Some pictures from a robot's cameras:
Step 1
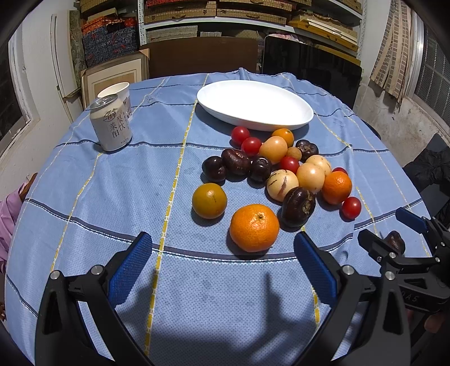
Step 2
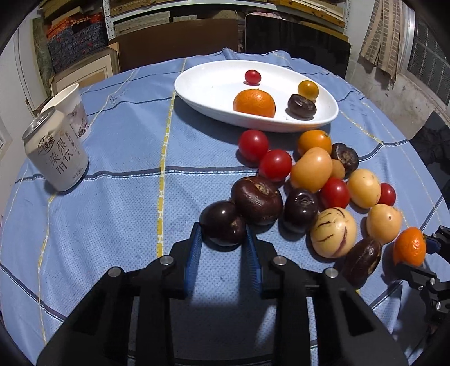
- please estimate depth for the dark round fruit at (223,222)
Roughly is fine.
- 4 inches
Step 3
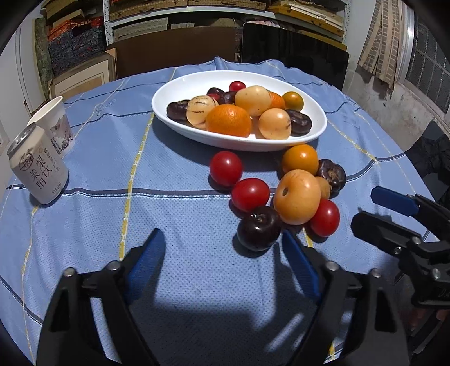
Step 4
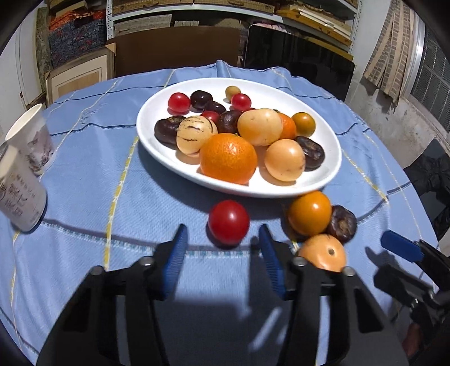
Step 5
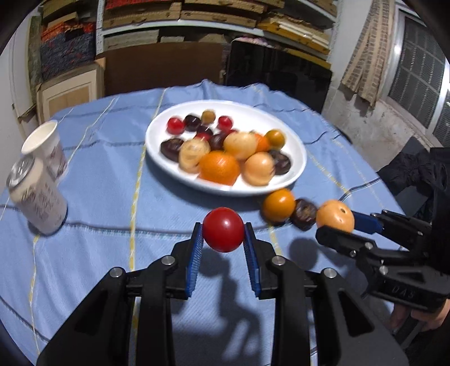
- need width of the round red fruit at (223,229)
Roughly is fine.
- 1 inch
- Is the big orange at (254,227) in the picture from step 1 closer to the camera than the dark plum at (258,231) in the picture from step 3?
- No
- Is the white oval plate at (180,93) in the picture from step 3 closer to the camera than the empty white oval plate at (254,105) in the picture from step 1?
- Yes
